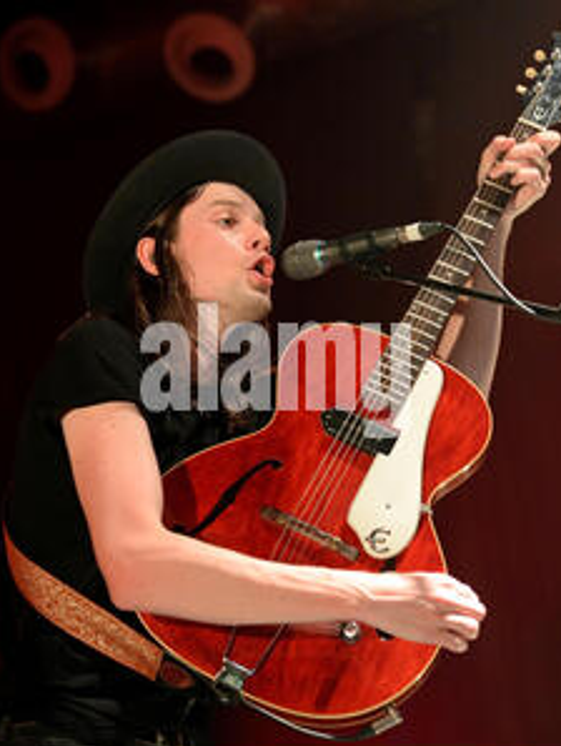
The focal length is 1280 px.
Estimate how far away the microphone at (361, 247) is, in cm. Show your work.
Opposite edges: (280, 262), (448, 230)
True size parallel to the image plane ≈ 32.1 cm
Size in the image = sqrt((448 - 280)^2 + (262 - 230)^2) = 171 px
Depth = focal length * true size / size in the image = 1280 * 32.1 / 171 = 240.3 cm
